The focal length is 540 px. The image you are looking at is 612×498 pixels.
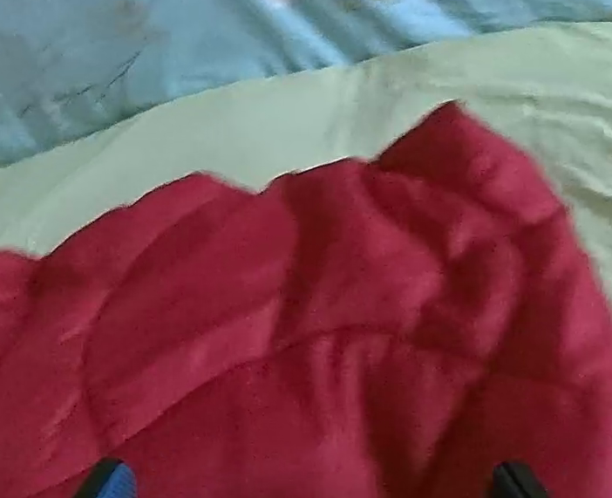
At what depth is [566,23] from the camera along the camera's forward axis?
0.49 meters

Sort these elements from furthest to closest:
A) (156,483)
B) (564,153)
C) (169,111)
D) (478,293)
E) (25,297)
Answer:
(169,111) → (564,153) → (25,297) → (478,293) → (156,483)

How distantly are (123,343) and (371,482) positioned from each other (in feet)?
0.43

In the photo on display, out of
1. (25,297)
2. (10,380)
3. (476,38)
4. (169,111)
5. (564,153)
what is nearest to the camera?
(10,380)

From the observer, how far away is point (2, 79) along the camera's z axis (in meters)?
0.65

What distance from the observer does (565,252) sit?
0.21 meters

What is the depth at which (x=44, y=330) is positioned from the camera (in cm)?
26.8

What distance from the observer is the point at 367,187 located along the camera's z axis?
0.27 m

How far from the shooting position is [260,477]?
0.17m

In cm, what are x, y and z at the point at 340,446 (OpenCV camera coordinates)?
(1.2, 6.7, 17.5)

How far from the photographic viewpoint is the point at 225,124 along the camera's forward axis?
22.88 inches

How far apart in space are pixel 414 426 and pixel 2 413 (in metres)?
0.20

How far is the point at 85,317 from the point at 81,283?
32 mm

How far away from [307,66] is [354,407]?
496 millimetres

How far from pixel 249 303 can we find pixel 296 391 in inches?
1.91

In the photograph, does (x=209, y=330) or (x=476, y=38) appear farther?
(x=476, y=38)

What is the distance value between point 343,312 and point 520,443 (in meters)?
0.09

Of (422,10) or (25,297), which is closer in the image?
(25,297)

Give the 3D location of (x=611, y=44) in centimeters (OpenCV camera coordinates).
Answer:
(31.1, -22.0, 46.2)

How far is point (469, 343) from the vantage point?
19.5 cm

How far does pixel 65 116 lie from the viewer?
0.68 m

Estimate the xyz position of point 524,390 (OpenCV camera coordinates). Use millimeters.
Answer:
(75, 47, 168)

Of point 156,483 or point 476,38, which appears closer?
point 156,483
